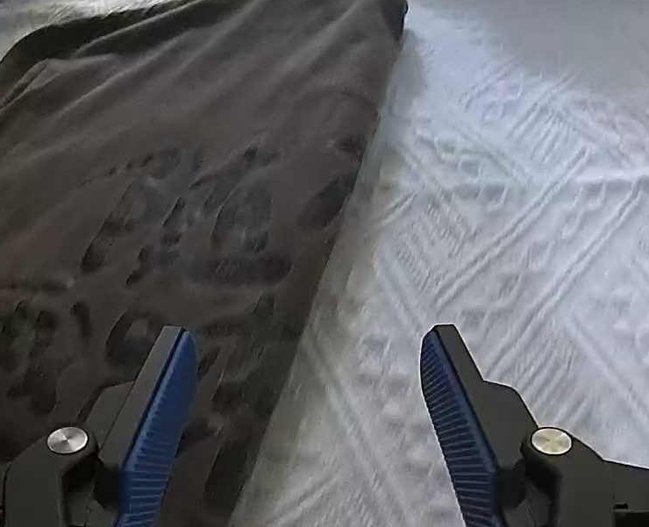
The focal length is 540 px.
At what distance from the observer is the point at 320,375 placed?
0.173 meters

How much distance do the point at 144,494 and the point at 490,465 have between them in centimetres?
5.5

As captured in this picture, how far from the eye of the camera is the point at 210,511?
0.138 meters

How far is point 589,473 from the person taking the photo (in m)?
0.073

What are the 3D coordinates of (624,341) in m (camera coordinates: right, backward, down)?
(0.097, -0.155, 0.028)

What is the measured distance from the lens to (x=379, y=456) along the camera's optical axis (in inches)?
6.07

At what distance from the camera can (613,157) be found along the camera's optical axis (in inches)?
7.79

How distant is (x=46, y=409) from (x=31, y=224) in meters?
0.091

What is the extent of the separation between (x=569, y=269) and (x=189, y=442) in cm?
13.6

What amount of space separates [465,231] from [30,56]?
28.2cm

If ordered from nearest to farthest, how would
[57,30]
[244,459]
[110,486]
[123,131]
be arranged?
1. [110,486]
2. [244,459]
3. [123,131]
4. [57,30]

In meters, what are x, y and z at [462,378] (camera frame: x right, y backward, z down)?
(0.026, -0.099, 0.022)

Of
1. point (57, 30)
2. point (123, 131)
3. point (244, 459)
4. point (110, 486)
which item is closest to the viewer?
point (110, 486)

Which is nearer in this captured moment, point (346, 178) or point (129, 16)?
point (346, 178)

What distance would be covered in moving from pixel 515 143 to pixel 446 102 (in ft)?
0.136

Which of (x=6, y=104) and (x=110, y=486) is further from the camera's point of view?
(x=6, y=104)

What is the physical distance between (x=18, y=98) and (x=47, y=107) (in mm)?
20

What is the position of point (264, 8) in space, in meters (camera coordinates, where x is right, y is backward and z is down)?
(-0.032, -0.266, -0.136)

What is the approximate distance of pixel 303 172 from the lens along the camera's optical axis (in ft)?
0.651

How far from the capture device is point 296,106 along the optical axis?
0.220 m

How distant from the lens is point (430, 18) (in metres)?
0.283

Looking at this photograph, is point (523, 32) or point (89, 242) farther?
point (523, 32)

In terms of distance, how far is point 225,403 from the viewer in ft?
0.502
